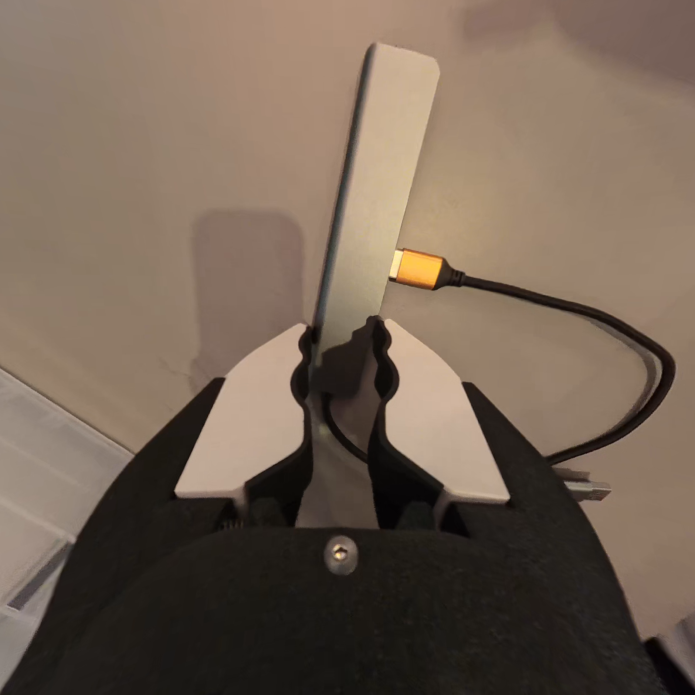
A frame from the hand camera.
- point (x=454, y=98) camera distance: 5 in
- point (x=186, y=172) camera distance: 5 in
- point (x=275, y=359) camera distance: 4 in
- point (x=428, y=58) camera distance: 4 in
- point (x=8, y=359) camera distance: 6 in
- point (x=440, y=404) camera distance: 3 in
